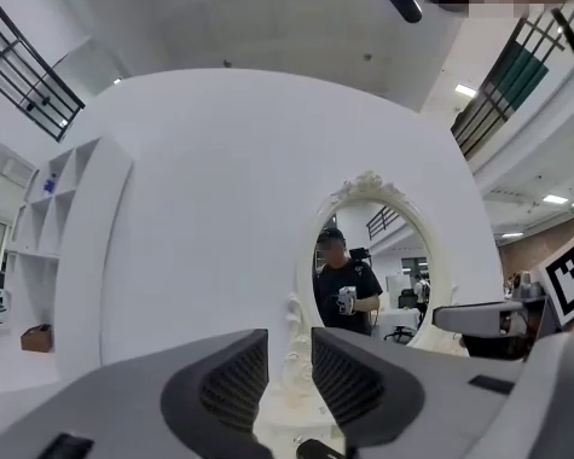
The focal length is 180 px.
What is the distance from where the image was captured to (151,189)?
0.803 metres

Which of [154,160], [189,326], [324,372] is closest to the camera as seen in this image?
[324,372]

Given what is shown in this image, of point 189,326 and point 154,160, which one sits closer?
point 189,326

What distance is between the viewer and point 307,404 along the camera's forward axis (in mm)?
404

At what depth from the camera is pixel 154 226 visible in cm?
72.8

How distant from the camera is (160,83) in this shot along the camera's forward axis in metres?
1.246

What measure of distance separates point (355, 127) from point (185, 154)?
88.7 centimetres

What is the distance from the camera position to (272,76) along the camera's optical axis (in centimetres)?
106.0

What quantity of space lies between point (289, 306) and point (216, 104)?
1214 mm

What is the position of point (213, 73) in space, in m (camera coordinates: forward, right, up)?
(1.177, -0.604, 1.291)

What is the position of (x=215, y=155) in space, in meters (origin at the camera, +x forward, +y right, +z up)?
(0.828, -0.349, 0.366)

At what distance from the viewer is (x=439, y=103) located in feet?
11.902

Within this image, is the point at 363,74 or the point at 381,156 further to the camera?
the point at 363,74

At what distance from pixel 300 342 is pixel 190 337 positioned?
40.1 centimetres

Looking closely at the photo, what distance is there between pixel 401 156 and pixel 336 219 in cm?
46.3

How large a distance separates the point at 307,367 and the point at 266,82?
153.1 cm

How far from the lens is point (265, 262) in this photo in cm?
62.7

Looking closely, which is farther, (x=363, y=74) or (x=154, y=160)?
(x=363, y=74)

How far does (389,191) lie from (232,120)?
879mm

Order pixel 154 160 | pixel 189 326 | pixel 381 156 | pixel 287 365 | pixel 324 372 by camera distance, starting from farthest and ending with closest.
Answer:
pixel 154 160 → pixel 381 156 → pixel 189 326 → pixel 287 365 → pixel 324 372

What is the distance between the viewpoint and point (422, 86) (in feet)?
11.305

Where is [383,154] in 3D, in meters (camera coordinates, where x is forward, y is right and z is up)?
(0.743, 0.439, 0.348)

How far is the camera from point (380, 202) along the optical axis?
2.164 feet
